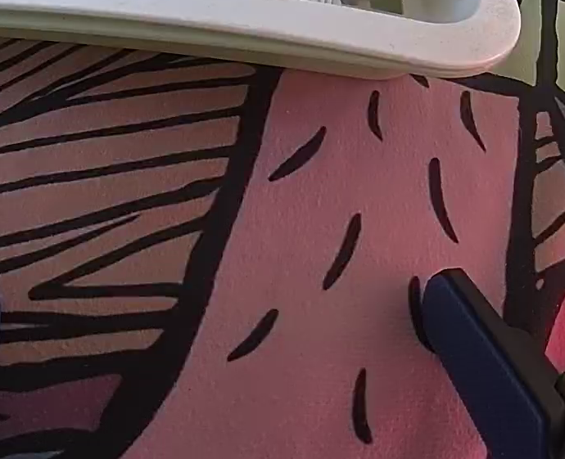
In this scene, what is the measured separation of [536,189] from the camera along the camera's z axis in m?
0.139

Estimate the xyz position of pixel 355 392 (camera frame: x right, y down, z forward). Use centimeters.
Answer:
(1.7, 3.7, 10.9)

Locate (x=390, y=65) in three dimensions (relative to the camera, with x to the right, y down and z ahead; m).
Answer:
(0.026, -0.038, 0.113)

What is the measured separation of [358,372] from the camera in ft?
0.367

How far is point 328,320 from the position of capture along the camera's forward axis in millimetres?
117

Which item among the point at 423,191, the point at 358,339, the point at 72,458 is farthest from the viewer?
the point at 423,191

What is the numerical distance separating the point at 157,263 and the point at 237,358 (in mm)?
30

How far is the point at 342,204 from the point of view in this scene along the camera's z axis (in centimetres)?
13.1

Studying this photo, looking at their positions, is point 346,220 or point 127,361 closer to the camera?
point 127,361

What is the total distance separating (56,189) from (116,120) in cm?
2.7

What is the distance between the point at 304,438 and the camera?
103 millimetres

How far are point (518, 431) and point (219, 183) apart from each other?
0.093 m

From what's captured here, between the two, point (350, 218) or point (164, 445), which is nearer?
point (164, 445)

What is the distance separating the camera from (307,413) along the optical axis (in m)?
0.106

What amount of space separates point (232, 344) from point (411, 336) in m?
0.042

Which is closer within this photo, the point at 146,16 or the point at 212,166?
the point at 146,16

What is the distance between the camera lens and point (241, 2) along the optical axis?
11.0 cm

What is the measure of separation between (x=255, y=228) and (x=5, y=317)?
0.066 m

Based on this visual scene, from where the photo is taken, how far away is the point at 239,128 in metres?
0.138

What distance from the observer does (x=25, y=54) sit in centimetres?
14.1

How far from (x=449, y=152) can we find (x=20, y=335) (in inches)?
4.92

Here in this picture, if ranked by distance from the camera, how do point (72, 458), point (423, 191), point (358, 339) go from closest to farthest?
point (72, 458) → point (358, 339) → point (423, 191)

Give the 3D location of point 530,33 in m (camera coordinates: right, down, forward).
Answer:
(0.100, -0.070, 0.170)
